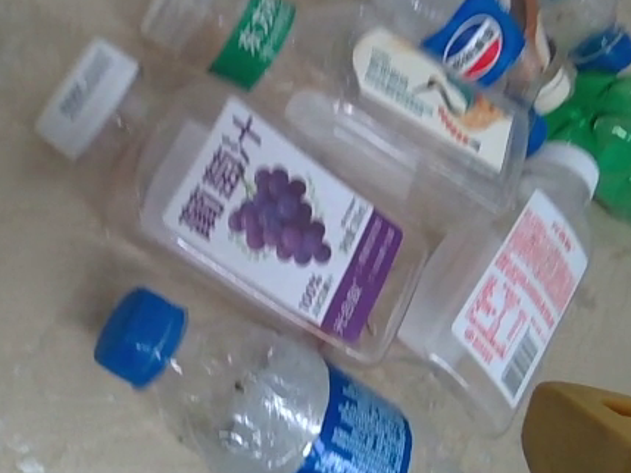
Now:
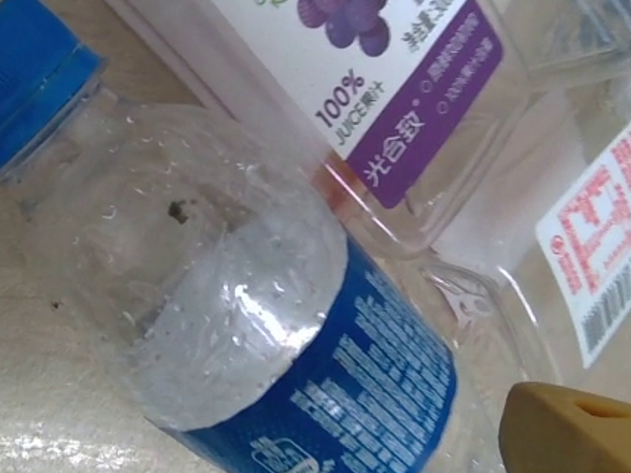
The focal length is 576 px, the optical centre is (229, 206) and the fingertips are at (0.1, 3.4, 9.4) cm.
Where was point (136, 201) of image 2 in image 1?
[217, 384]
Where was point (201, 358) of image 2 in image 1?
[264, 457]
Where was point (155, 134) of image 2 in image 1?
[218, 345]
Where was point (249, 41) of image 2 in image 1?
[255, 277]
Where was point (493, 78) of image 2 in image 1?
[400, 249]
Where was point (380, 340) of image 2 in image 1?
[357, 425]
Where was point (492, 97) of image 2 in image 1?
[404, 257]
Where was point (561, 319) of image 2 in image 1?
[484, 380]
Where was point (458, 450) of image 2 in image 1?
out of view
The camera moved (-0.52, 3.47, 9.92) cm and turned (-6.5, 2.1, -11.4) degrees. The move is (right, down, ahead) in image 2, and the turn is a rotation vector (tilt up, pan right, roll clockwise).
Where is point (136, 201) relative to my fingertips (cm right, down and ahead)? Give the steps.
Same point in image 1: (217, 384)
Lens distortion: small
Without the rotation = (217, 384) rotated by (6.5, -2.1, 11.4) degrees = (169, 308)
Parallax in y = 308 - 201 = 107 px
Pixels from centre = 308 - 206 = 102 px
Depth = (focal length * move down - pixels from centre * move ahead) / parallax = (576 * 3.47 - 102 * 9.92) / 107 = (1998.72 - 1011.84) / 107 = 986.88 / 107 = 9.2 cm
Right of the camera = (x - centre x) * depth / focal length = (136 - 229) * 9.2 / 576 = -1.5 cm
Down from the camera = (y - centre y) * depth / focal length = (201 - 206) * 9.2 / 576 = -0.1 cm
From the fingertips = (right, down, depth) - fingertips = (-1.5, -0.1, 9.2) - (0.1, 3.4, 9.4) = (-1.6, -3.5, -0.2) cm
Between the fingers? no
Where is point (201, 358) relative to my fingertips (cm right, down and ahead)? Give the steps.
Same point in image 1: (264, 457)
Lens distortion: small, but there's too little parallax to triangulate reliably
Depth: about 9.5 cm
Right of the camera = (x - centre x) * depth / focal length = (201 - 229) * 9.5 / 576 = -0.5 cm
Down from the camera = (y - centre y) * depth / focal length = (358 - 206) * 9.5 / 576 = 2.5 cm
From the fingertips = (right, down, depth) - fingertips = (-0.5, 2.5, 9.5) - (0.1, 3.4, 9.4) = (-0.6, -0.9, 0.1) cm
Between the fingers? maybe
